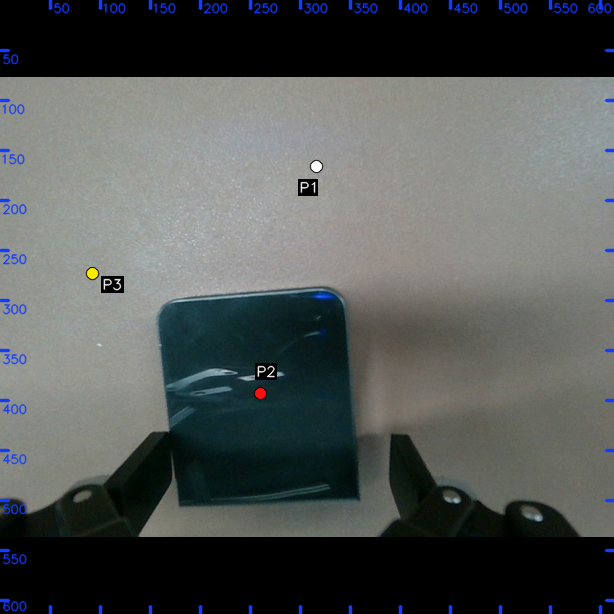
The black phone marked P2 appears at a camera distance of fourteen centimetres.
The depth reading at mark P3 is sixteen centimetres.
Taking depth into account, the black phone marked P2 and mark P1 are nine centimetres apart.
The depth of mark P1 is fifteen centimetres.
